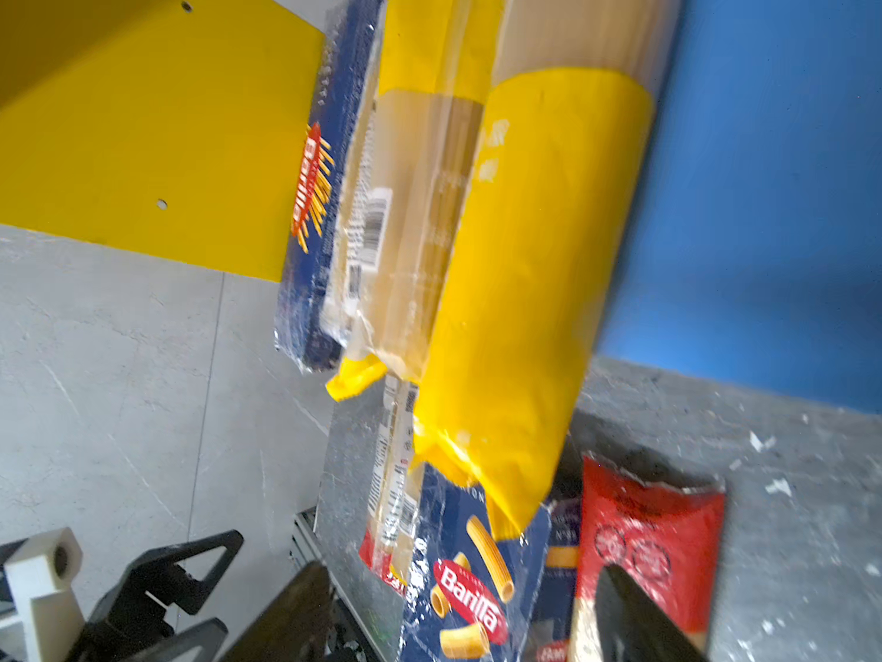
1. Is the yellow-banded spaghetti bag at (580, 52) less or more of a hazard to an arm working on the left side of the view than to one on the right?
Less.
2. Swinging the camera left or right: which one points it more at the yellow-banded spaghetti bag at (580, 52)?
Right.
